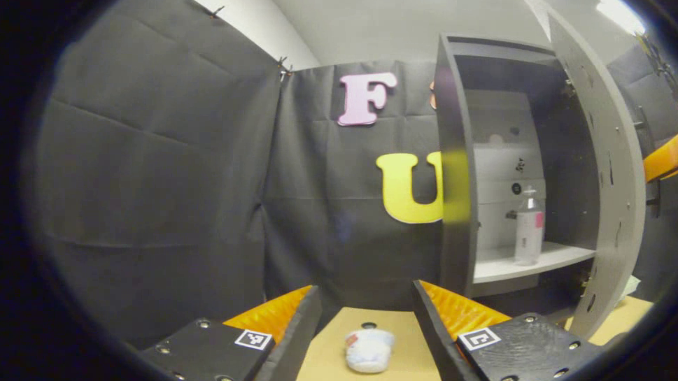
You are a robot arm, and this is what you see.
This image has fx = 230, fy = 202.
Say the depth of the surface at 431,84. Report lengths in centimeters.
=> approximately 92.6 cm
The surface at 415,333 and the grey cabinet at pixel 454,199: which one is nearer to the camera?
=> the grey cabinet at pixel 454,199
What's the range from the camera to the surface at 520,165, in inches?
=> approximately 23.4 in
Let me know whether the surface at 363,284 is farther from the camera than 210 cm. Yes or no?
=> no
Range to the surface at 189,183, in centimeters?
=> approximately 66.9 cm
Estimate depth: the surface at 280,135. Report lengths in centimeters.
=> approximately 106.6 cm
